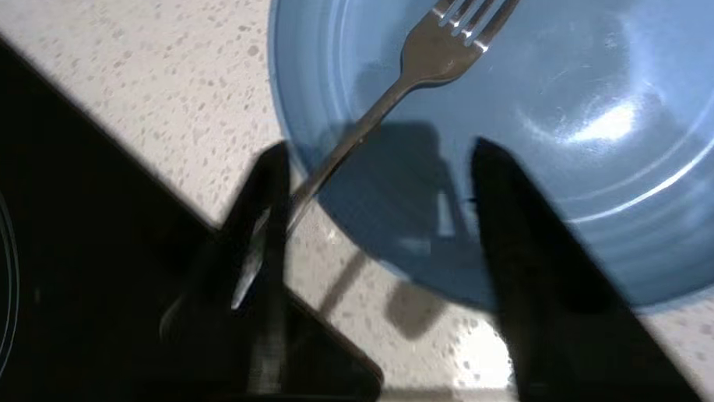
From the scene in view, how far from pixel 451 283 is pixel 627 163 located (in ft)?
0.241

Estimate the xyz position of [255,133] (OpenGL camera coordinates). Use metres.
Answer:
(-0.045, 0.030, -0.220)

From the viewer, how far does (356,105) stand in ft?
0.649

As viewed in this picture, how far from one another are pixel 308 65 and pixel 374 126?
3.7 cm

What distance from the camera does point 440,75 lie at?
0.622 feet

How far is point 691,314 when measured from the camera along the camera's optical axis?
182mm

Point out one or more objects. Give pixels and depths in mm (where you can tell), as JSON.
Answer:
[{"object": "silver fork", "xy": [448, 42], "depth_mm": 188}, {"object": "light-blue plate", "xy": [573, 89]}]

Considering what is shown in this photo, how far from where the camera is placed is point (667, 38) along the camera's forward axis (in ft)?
0.566

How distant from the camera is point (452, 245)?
19.0cm

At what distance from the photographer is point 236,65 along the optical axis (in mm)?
222

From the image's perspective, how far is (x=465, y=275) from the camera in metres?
0.183

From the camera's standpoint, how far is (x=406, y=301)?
8.15 inches

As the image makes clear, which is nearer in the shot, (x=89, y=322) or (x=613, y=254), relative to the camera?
(x=613, y=254)

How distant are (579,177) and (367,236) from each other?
0.254ft

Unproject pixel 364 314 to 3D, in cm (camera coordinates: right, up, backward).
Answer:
(0.2, -4.7, -21.2)

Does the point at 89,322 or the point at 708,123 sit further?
the point at 89,322

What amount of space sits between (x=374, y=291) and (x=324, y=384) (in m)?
0.044
